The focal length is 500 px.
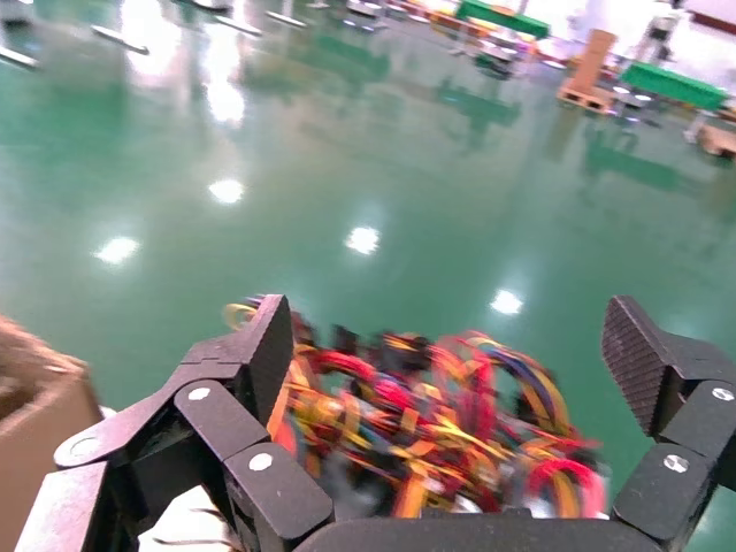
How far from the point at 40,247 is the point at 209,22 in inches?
140.22

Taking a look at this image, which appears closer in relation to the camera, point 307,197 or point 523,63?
point 307,197

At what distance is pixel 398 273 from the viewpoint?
213.3 centimetres

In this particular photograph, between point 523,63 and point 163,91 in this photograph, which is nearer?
point 163,91

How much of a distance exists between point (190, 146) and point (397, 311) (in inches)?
61.18

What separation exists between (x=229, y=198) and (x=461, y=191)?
126.2cm

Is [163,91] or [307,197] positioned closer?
[307,197]

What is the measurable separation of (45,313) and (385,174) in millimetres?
1769

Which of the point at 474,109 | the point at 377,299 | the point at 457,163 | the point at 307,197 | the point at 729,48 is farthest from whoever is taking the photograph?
the point at 729,48

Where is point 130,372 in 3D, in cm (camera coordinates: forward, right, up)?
(155.6, -70.3, -28.7)

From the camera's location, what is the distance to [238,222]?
2260 mm

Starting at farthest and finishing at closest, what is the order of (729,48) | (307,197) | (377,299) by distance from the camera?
(729,48) > (307,197) > (377,299)

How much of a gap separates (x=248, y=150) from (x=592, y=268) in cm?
192.4

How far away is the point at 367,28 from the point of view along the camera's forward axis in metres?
5.498

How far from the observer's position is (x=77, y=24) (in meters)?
4.036

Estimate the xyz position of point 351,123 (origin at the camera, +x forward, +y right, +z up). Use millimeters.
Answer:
(3369, -104, 1013)

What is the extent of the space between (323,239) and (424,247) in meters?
0.466

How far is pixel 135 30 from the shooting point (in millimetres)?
4144

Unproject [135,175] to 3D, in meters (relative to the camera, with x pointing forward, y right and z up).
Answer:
(2.441, -1.077, 0.468)

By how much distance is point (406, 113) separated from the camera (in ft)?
12.104

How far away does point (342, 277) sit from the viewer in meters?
2.059

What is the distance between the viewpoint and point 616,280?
233.5 centimetres

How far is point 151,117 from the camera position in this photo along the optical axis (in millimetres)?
2953
